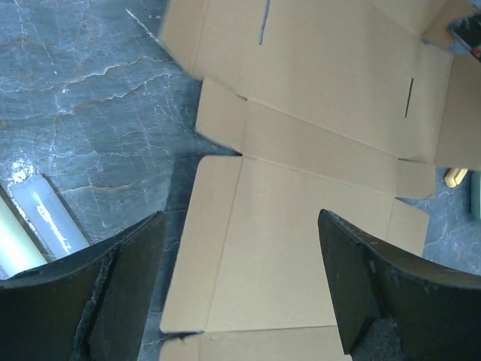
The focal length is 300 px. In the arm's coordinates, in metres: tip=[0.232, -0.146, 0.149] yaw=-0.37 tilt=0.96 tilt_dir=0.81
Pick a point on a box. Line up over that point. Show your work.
Box: pixel (326, 90)
Going straight down, the gripper lands at: (171, 200)
Offset right in the image ~ 0.188 m
Offset up in the image ~ 0.124 m
Image right, in the arm's axes = (cos(yaw), sin(yaw)) = (cos(-0.37), sin(-0.37)) = (0.932, -0.362)
Image up, in the arm's axes = (-sin(yaw), cos(yaw)) = (0.362, 0.932)
Move = offset right * image right + offset up * image up = 0.188 * (0.932, -0.362) + 0.124 * (0.362, 0.932) = (0.220, 0.048) m
New position = tip + move = (0.232, -0.146) + (0.220, 0.048) = (0.452, -0.098) m
Length of the move = sqrt(0.220**2 + 0.048**2) = 0.225 m
Lined up before moving (within 0.02 m)? 0.225 >= 0.02, so no
